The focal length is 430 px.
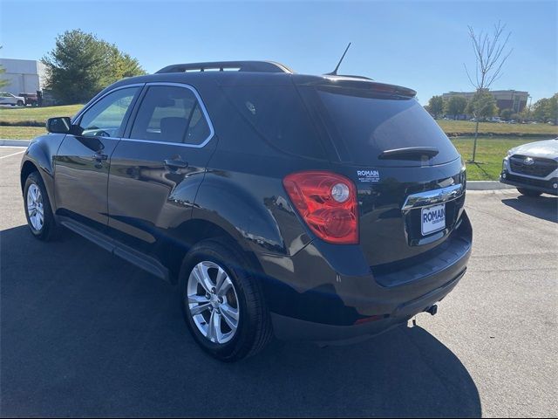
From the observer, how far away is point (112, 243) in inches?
144

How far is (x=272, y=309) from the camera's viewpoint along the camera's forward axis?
2.47 m

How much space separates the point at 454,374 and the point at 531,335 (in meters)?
1.00

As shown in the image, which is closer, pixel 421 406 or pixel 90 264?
pixel 421 406

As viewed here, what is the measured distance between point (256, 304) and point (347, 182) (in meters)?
0.88

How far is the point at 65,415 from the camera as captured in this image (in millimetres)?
2256

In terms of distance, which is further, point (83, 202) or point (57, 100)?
point (57, 100)

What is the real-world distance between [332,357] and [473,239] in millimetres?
3630

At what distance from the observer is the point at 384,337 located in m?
3.19

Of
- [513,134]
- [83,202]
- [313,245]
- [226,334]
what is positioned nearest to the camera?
[313,245]

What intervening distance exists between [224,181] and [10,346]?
1.81 metres

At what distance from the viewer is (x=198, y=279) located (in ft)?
9.39

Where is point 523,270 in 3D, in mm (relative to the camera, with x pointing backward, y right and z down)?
(-4742, 2717, 673)

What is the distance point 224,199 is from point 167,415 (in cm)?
123

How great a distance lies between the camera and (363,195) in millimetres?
2305

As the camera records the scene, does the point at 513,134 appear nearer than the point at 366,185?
No

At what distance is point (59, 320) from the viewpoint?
124 inches

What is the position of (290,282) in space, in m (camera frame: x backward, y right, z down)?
(-2.34, 0.06, 0.40)

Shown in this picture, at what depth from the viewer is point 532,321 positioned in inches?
140

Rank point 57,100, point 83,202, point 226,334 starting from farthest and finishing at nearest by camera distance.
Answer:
point 57,100 → point 83,202 → point 226,334

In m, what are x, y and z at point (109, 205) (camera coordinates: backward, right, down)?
(-3.61, -1.43, -0.03)

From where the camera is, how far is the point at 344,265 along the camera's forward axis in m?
2.23

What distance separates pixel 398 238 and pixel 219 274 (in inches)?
44.1
